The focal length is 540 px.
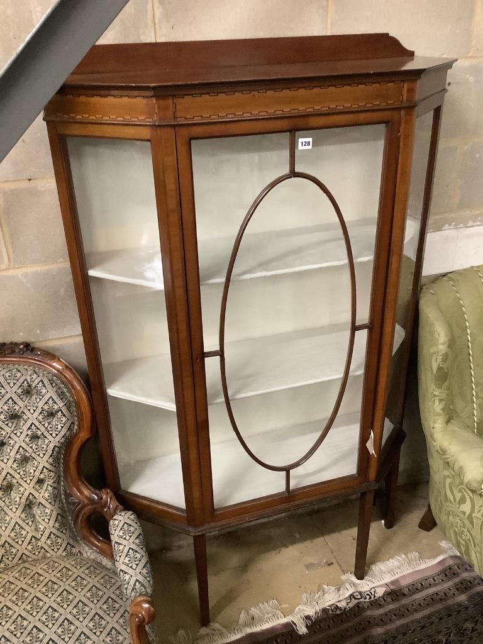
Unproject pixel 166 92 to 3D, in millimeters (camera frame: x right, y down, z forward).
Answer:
(-125, -382, 894)

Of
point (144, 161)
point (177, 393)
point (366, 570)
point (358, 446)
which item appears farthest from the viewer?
point (366, 570)

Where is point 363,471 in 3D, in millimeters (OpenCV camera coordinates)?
(328, 403, 1441)

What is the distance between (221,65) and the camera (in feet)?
3.88

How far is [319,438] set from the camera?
4.62 feet

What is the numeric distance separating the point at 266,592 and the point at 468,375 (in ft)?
2.88

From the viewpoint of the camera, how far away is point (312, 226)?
120cm

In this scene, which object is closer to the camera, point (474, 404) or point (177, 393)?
point (177, 393)

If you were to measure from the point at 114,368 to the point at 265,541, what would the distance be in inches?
34.5

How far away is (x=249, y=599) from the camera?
1597 mm

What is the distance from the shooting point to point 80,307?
3.92ft

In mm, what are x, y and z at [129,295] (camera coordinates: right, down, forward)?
(-255, -61, 1219)

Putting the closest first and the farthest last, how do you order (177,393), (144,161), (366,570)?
1. (144,161)
2. (177,393)
3. (366,570)

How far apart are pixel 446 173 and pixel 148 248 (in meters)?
0.94

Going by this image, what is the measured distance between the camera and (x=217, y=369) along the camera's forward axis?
1.21 metres

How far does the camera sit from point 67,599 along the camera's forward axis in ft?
3.82

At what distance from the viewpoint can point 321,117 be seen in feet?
3.31

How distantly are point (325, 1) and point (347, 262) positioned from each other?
24.7 inches

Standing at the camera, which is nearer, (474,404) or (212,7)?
(212,7)

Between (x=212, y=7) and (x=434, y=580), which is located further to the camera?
(x=434, y=580)

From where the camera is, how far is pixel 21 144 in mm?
1200

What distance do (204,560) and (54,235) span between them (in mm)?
917

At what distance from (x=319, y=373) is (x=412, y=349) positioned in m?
0.46
